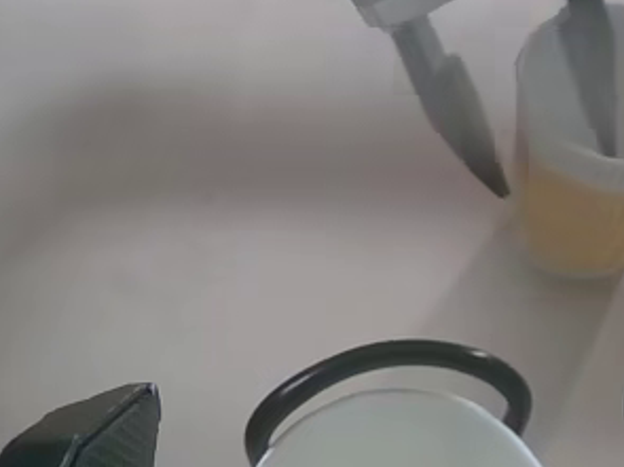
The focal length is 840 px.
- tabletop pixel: <176, 81>
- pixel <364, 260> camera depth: 35 cm.
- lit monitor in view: Nope.
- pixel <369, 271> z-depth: 34 cm.
